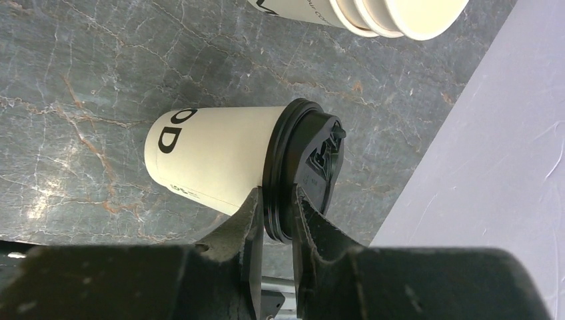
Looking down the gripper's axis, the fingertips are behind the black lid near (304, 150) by 17 mm.
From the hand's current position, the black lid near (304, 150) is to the right.
